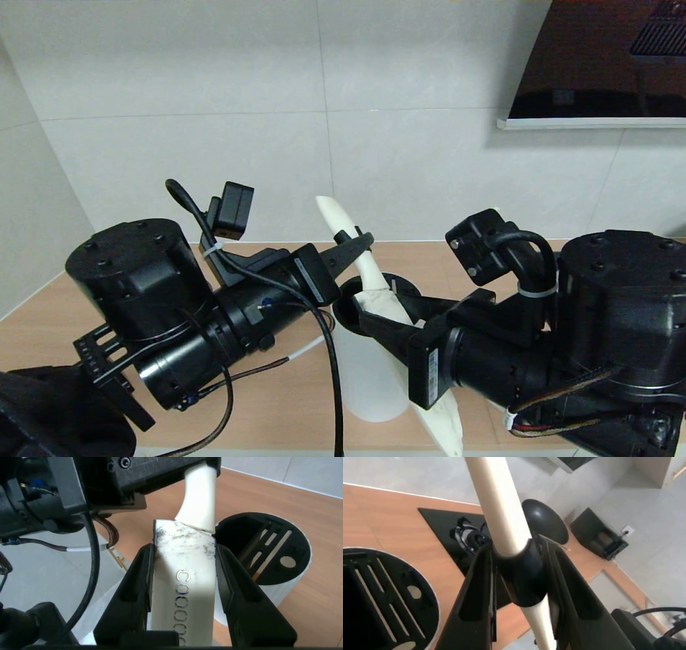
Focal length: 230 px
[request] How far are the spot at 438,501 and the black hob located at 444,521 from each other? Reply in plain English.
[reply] Roughly 13.7 centimeters in a straight line.
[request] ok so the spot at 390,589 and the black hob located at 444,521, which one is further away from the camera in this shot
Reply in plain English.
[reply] Probably the black hob located at 444,521.
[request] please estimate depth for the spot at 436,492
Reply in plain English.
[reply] Approximately 88.6 centimeters.
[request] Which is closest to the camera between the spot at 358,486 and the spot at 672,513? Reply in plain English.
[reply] Closer: the spot at 358,486
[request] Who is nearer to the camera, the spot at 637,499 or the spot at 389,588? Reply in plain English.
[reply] The spot at 389,588 is closer.
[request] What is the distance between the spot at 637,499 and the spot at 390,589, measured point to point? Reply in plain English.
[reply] Looks like 196.5 centimeters.
